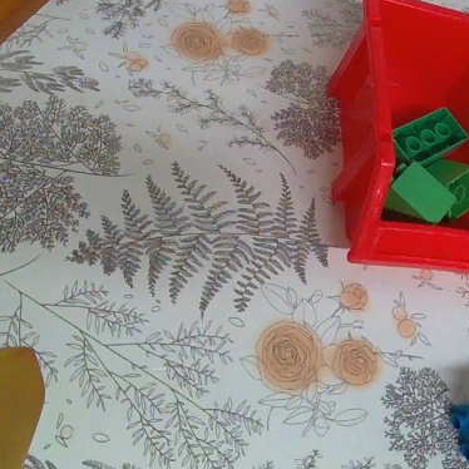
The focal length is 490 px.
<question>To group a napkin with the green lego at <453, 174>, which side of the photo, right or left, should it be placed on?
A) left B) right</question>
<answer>B) right</answer>
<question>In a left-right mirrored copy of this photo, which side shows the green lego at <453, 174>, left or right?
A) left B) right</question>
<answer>A) left</answer>
